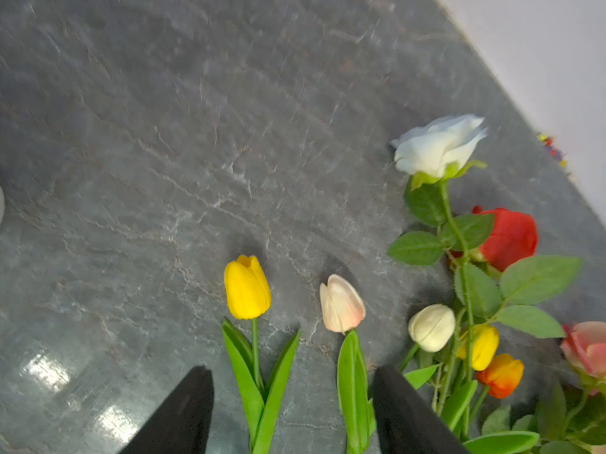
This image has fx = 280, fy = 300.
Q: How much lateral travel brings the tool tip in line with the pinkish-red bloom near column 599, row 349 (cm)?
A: Right by 34.7 cm.
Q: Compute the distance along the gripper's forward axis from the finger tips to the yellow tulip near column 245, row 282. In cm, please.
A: 10.6 cm.
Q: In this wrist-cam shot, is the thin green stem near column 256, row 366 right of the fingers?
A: No.
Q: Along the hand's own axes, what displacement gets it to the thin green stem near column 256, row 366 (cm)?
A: Left by 2.6 cm, down by 11.0 cm, forward by 8.9 cm.
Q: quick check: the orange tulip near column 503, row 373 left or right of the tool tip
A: Right.
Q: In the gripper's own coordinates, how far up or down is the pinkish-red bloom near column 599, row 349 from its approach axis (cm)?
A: Down by 16.9 cm.
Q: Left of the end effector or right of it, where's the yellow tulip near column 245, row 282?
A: Left.
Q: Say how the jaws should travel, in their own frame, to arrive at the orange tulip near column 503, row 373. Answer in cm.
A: Right by 22.2 cm, down by 17.1 cm, forward by 12.7 cm.
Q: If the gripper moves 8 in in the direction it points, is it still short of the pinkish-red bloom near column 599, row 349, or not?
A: No.
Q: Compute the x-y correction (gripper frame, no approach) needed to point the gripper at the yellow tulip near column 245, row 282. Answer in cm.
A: Left by 3.3 cm, down by 4.4 cm.
